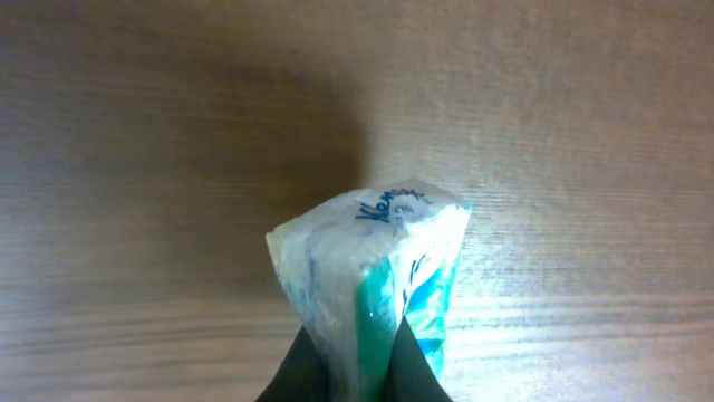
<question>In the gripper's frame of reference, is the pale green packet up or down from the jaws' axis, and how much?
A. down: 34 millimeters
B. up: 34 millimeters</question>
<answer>B.</answer>
